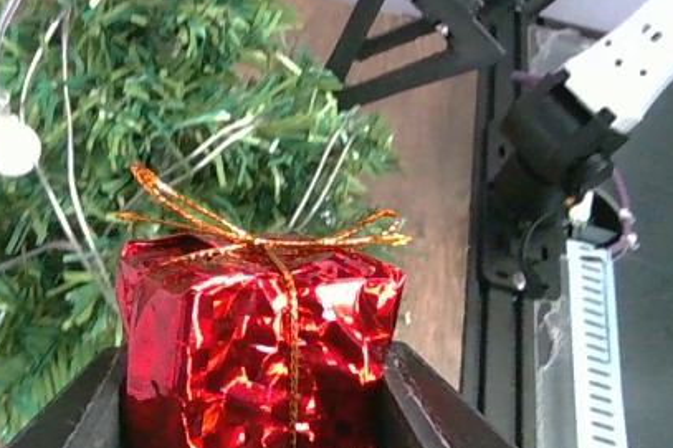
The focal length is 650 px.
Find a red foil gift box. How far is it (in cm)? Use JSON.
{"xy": [260, 382], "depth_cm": 7.7}
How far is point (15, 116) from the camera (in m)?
0.186
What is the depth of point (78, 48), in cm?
18.7
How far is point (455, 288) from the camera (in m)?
0.565
